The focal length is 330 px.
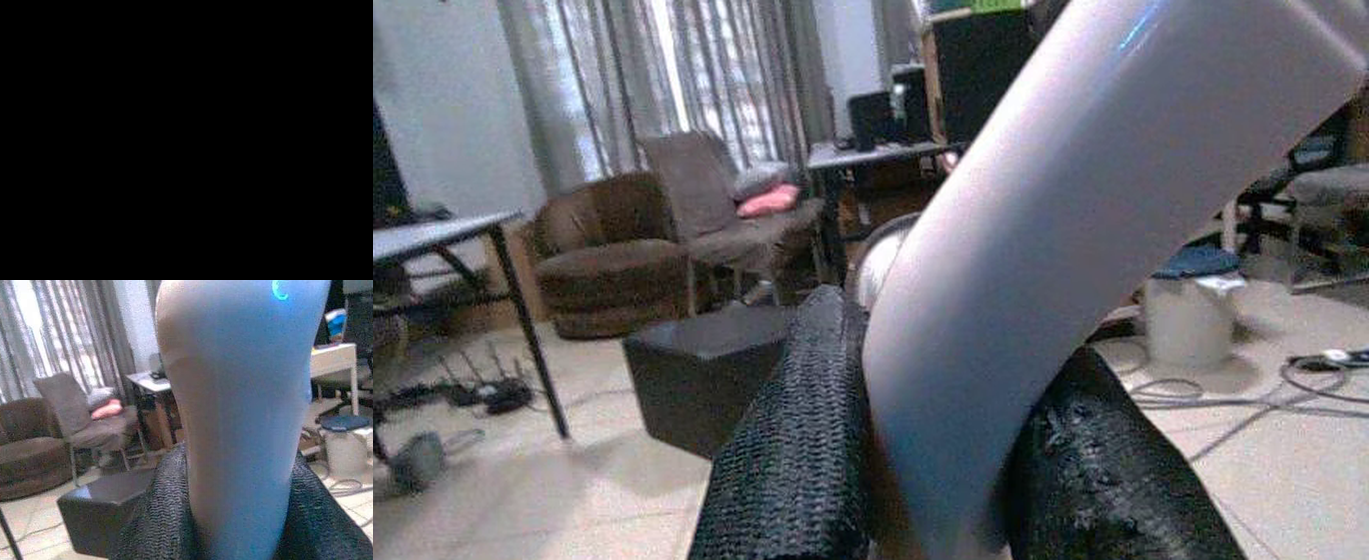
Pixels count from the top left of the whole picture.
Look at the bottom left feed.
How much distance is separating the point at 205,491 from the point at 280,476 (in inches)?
0.55

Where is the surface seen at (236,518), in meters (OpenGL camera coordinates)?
(0.009, -0.018, -0.060)

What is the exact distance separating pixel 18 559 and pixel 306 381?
1.739 meters

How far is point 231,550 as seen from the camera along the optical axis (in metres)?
0.062

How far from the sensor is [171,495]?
0.225ft

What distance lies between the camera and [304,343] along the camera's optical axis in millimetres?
61

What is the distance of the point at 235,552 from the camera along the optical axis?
0.062 metres

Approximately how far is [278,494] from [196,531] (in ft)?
0.062

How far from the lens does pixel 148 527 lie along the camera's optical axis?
6.5cm

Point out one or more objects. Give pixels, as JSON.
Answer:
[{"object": "curtains", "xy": [49, 314]}]

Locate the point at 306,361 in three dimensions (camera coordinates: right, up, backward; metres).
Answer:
(0.022, 0.011, -0.061)

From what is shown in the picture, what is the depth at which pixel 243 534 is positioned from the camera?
0.198ft

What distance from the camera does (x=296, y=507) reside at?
64 mm

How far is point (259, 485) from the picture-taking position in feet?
0.185
